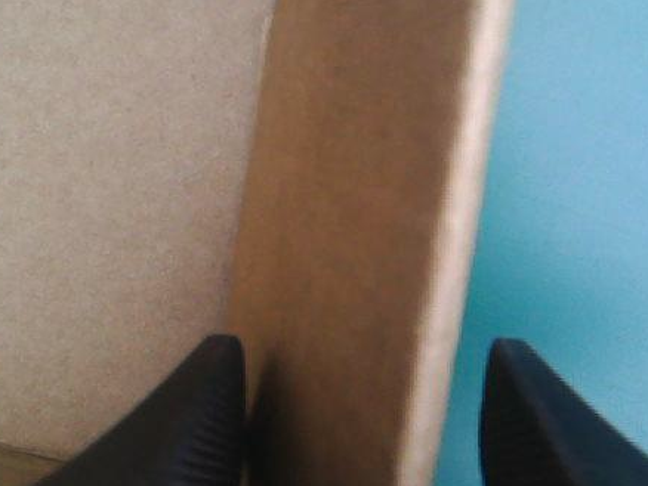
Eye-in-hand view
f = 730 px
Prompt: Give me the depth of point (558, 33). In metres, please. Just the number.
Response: 0.164

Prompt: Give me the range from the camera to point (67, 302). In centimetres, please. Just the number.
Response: 17.8

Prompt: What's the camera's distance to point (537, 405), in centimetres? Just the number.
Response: 9.6

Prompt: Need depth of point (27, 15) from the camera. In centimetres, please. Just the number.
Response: 17.1

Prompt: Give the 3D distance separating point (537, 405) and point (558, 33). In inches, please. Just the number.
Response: 4.0

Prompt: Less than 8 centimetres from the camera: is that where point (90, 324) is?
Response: no

